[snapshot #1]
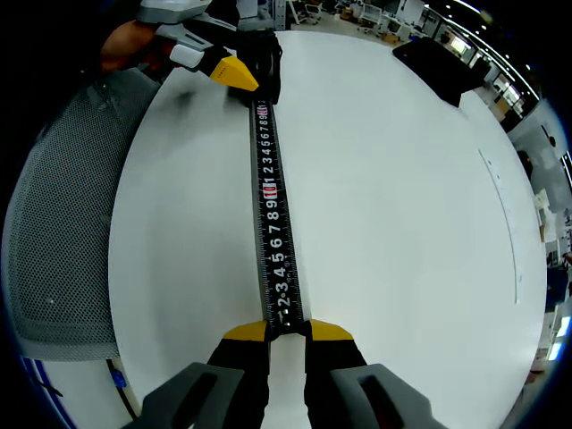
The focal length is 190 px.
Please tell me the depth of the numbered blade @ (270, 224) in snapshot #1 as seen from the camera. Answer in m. 0.126 meters
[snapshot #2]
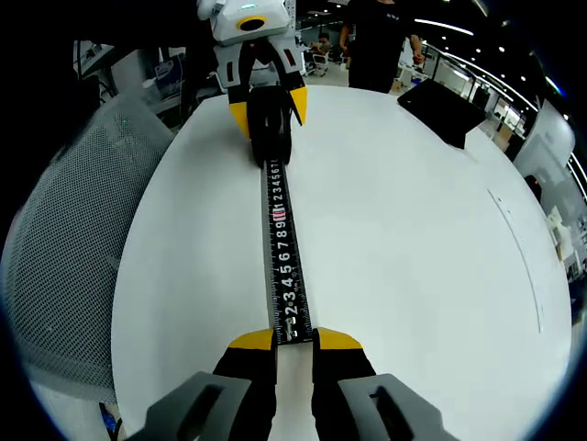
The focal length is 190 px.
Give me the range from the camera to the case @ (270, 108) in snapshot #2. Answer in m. 0.178 meters
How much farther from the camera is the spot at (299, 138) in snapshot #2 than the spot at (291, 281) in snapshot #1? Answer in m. 0.130 meters
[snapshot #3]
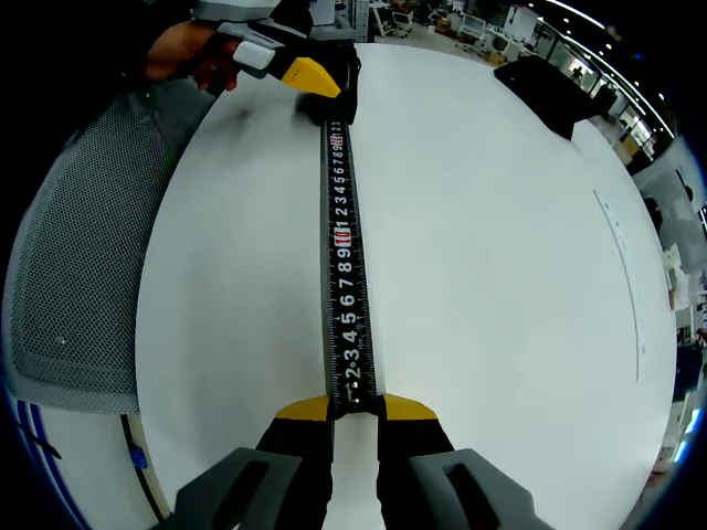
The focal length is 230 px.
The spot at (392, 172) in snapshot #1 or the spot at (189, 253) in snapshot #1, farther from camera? the spot at (392, 172) in snapshot #1
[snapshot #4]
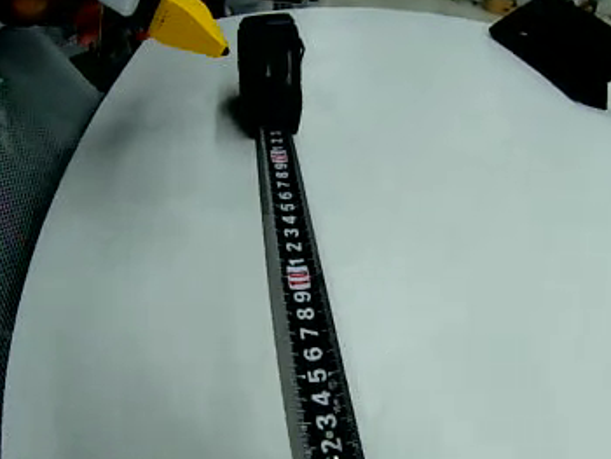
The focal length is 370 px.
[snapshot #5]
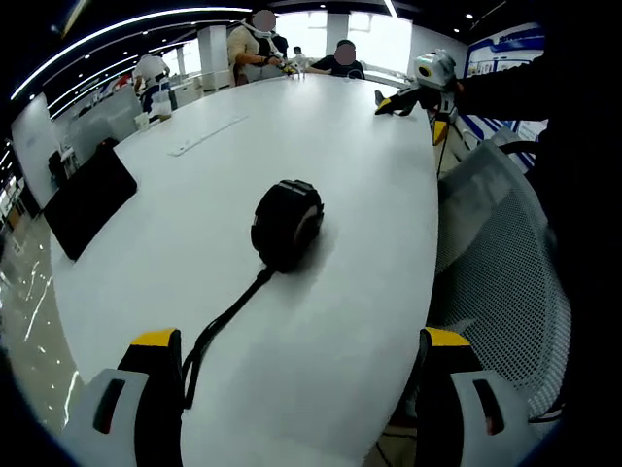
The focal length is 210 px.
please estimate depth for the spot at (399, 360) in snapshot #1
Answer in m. 0.116 meters
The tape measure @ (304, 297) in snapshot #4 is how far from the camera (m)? 0.177 meters
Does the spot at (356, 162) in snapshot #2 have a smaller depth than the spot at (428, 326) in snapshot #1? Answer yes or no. no
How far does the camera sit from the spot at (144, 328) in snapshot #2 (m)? 0.116 meters
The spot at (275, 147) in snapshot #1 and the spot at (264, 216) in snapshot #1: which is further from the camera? the spot at (275, 147) in snapshot #1
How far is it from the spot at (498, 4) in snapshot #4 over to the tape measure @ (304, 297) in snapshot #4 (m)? 4.207 meters
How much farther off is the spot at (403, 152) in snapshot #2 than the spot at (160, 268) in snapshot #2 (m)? 0.090 meters
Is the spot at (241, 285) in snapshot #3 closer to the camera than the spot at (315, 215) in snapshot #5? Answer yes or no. yes
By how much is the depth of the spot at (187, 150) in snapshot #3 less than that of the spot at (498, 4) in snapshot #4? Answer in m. 2.791 meters
